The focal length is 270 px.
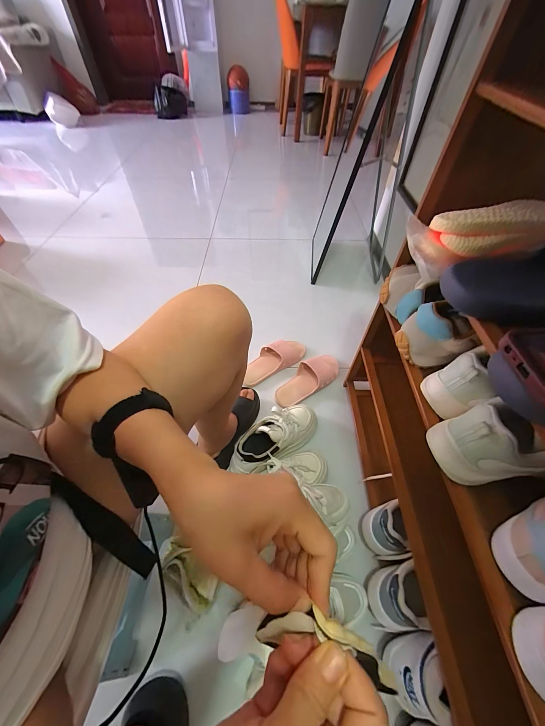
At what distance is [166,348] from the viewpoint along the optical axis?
30.1 cm

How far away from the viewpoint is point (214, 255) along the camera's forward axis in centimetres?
141.0

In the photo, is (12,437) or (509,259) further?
(509,259)

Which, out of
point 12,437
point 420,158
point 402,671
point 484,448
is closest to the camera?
point 12,437

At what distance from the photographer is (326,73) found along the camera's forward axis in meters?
1.667

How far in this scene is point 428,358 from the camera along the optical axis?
44.0 centimetres

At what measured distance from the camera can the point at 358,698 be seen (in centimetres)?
14.7

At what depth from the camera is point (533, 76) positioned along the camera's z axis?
1.056ft

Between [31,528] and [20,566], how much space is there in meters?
0.026

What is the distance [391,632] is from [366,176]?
51.86 inches

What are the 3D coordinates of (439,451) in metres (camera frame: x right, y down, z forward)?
(0.214, 0.114, 0.343)

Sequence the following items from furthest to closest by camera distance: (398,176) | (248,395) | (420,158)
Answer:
(420,158) → (398,176) → (248,395)

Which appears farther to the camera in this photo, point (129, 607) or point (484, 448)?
point (129, 607)

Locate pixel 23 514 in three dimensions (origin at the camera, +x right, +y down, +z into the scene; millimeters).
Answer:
(-214, 131, 231)

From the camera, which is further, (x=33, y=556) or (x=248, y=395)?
(x=248, y=395)

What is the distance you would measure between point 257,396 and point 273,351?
169 millimetres

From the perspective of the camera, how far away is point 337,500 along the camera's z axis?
1.681ft

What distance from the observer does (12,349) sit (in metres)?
0.205

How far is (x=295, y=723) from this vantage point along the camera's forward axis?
0.429ft

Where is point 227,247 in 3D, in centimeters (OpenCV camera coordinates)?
(-22.9, -59.7, 137.8)

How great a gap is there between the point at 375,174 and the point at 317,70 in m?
1.344

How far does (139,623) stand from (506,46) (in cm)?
98.9

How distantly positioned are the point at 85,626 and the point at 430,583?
53.4 cm
